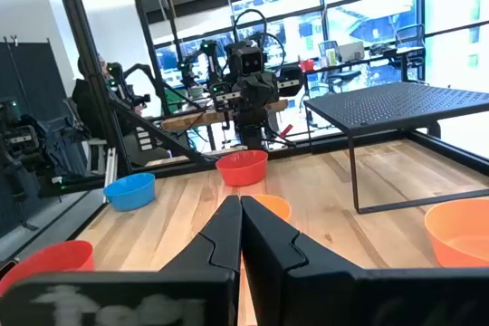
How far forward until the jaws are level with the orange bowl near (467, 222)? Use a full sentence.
Along the tool axis, the orange bowl near (467, 222) sits beyond the tool tip by 19.7 centimeters.

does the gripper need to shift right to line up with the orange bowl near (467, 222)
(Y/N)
Y

